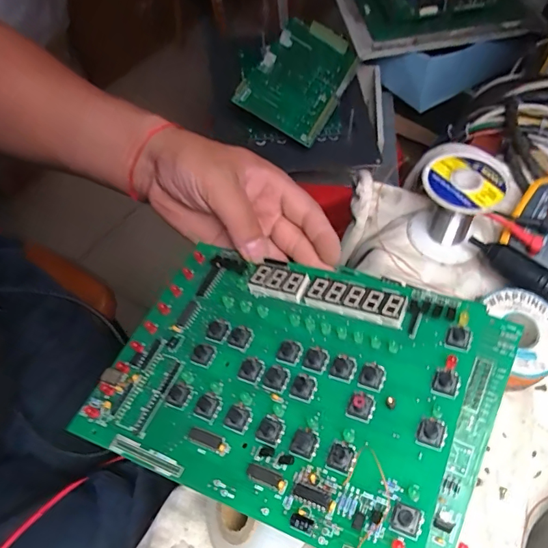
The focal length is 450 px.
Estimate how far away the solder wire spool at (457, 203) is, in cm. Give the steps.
Endpoints: (481, 149), (418, 251)
Physical size ≈ 9.8 cm
Size in pixels = sqrt((481 - 418)^2 + (251 - 149)^2) = 120 px
Distance = focal length * physical size / size in pixels = 450 * 9.8 / 120 = 36.8 cm
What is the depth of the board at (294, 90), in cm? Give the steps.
Endpoints: (323, 25), (264, 122)
Physical size ≈ 15.9 cm
Size in pixels = sqrt((323 - 264)^2 + (122 - 25)^2) = 114 px
Distance = focal length * physical size / size in pixels = 450 * 15.9 / 114 = 62.8 cm
